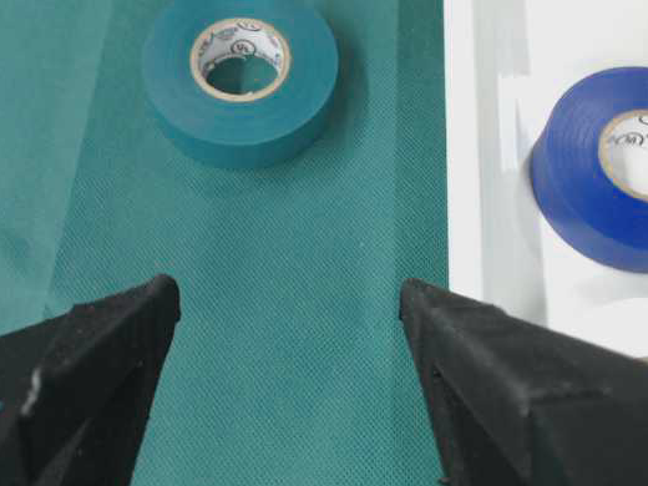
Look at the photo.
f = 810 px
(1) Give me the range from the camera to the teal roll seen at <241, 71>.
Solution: 32.1 cm
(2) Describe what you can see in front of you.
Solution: Two dark gripper fingers are above a teal fabric surface with a roll of teal tape on it, and a blue tape roll sits in a white container on the right.
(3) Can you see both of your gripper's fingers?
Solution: Yes, both dark fingers are visible at the bottom of the picture.
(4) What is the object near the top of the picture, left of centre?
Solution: A roll of teal tape.
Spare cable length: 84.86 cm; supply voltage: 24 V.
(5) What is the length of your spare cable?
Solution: 84.86 cm
